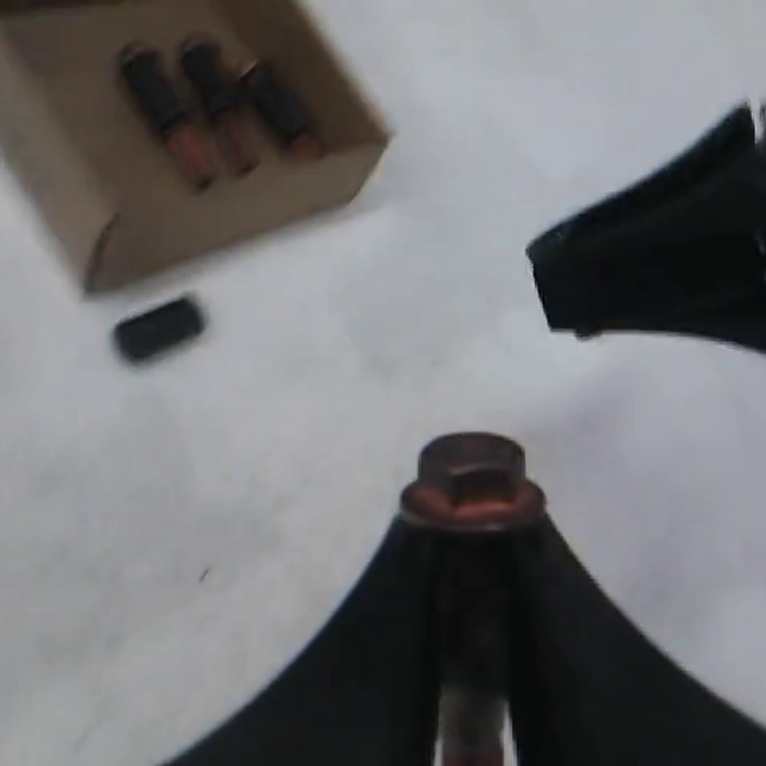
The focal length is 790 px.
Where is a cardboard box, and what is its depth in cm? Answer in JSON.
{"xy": [133, 219], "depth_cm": 35.7}
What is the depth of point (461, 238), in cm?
56.2
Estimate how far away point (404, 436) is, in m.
0.435
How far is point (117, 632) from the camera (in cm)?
30.5
